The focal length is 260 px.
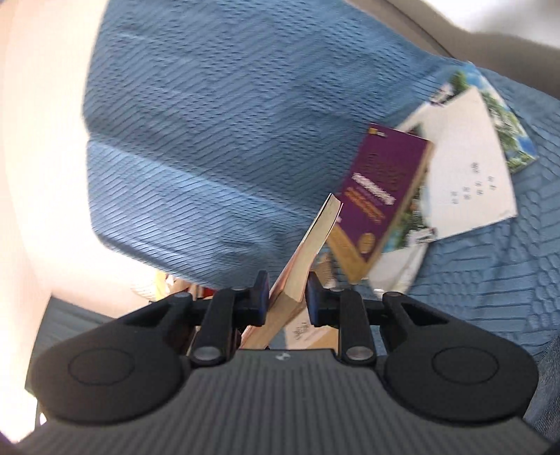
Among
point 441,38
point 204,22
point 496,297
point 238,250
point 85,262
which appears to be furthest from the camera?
point 85,262

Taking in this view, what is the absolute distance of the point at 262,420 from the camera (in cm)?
3.8

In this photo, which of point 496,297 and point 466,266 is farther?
point 466,266

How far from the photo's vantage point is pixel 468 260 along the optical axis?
0.683ft

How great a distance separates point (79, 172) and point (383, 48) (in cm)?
177.7

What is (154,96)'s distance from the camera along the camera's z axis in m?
0.325

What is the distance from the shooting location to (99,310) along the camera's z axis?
7.487 ft

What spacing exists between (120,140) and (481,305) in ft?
1.756

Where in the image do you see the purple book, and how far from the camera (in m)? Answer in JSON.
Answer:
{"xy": [381, 196], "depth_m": 0.346}

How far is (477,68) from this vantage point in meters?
0.218

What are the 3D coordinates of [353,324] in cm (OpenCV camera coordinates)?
(2.1, 3.1, 7.1)

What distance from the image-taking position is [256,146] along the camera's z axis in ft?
1.271

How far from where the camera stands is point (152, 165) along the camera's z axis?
16.77 inches

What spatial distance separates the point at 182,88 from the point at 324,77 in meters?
0.208

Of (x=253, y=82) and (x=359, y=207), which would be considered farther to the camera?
(x=359, y=207)

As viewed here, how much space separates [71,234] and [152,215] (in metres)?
1.860

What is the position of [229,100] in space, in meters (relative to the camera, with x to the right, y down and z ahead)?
(-0.081, -0.175, 0.343)

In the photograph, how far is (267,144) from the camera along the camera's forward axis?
1.273ft
